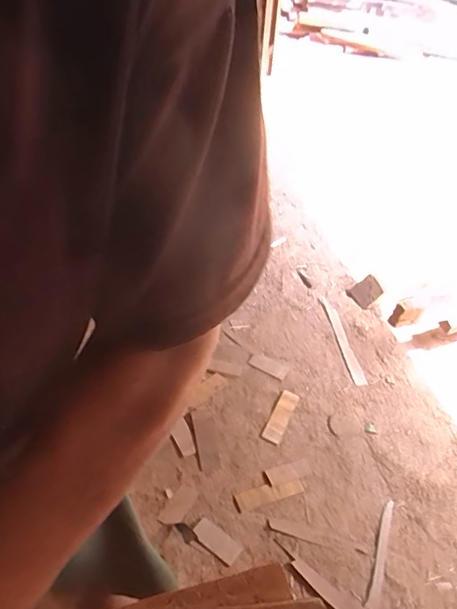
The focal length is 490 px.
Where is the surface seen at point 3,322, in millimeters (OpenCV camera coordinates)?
(-96, 9, 222)

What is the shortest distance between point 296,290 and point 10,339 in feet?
5.537

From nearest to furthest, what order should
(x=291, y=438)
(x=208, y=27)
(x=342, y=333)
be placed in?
(x=208, y=27)
(x=291, y=438)
(x=342, y=333)

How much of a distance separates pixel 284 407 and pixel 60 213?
4.402 ft

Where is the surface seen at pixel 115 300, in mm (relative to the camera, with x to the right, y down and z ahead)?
(-55, 0, 251)

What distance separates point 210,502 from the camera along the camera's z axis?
4.108ft

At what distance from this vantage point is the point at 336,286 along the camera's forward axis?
191.8 cm

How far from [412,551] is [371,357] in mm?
651

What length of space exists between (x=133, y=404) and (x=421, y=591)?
1.126 meters

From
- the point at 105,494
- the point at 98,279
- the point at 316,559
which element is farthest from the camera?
the point at 316,559

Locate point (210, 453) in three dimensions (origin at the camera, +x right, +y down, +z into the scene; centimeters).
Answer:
(-5.0, 42.3, 135.7)

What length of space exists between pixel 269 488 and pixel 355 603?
1.164 feet

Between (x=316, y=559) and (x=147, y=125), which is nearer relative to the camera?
(x=147, y=125)

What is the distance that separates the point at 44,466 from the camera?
0.892 feet

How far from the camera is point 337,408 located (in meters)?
1.492

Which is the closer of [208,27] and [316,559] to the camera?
[208,27]

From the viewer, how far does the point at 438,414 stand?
1.467 m

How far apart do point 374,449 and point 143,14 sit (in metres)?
1.394

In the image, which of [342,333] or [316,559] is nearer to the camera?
[316,559]

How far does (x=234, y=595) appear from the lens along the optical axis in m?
0.449

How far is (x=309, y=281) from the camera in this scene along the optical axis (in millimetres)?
1916

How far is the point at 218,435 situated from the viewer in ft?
4.601

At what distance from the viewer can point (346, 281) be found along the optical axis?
6.311 feet
